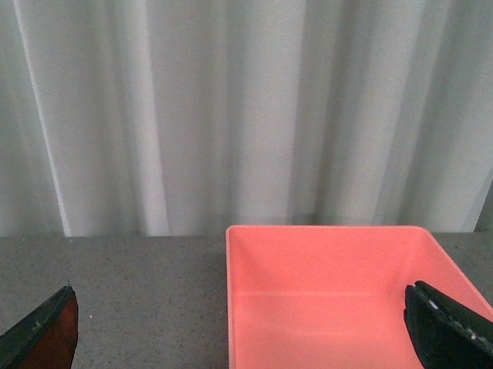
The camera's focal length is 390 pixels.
Question: In the wrist view, how should the gripper be shifted to sit in line with the bin at pixel [329, 339]?
[a] 14.3 cm to the left; 29.9 cm down [b] 14.3 cm to the right; 29.9 cm up [c] 14.3 cm to the left; 29.9 cm up [d] 14.3 cm to the right; 29.9 cm down
Answer: [d] 14.3 cm to the right; 29.9 cm down

Question: How much does the wrist need to advance for the fingertips to be even with the bin at pixel [329, 339]?
[a] 24.6 cm [b] 13.3 cm
Answer: [a] 24.6 cm

